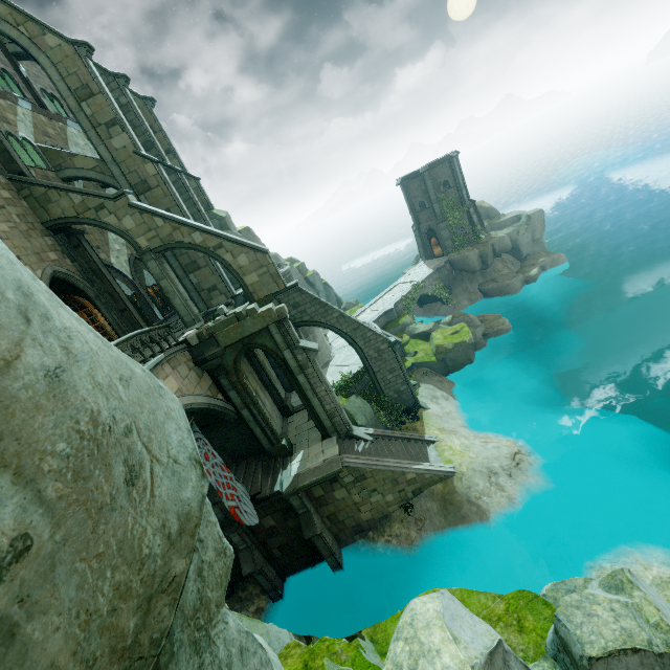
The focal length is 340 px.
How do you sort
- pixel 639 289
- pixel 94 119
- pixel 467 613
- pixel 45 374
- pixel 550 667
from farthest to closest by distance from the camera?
pixel 639 289 → pixel 94 119 → pixel 550 667 → pixel 467 613 → pixel 45 374

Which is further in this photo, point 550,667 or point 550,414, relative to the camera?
point 550,414

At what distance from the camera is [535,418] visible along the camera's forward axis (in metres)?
20.5

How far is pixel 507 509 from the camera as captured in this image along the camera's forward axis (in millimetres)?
15852

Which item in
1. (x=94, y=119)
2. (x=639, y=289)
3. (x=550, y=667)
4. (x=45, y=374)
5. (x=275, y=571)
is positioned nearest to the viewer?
(x=45, y=374)

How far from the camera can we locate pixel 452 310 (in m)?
36.6

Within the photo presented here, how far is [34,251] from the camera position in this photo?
15648 millimetres

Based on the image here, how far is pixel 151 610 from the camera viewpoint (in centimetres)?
112

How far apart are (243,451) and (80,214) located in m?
14.9

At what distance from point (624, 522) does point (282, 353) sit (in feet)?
52.6

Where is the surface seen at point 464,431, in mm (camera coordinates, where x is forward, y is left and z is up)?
(20688, -7984, -5980)

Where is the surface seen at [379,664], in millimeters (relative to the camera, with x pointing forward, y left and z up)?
(10297, -1368, -10120)

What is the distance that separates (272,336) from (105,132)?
637 inches

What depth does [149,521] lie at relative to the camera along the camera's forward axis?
3.97 ft

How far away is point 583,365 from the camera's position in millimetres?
28625

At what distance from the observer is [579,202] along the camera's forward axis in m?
73.5

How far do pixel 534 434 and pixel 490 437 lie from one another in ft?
7.54

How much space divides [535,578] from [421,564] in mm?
4647

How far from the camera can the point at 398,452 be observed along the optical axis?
703 inches

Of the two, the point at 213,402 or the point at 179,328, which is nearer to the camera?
the point at 213,402

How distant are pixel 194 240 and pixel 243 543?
1549 centimetres

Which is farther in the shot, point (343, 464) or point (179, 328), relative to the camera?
point (179, 328)

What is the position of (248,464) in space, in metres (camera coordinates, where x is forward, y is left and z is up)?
(17.84, 4.60, -6.89)
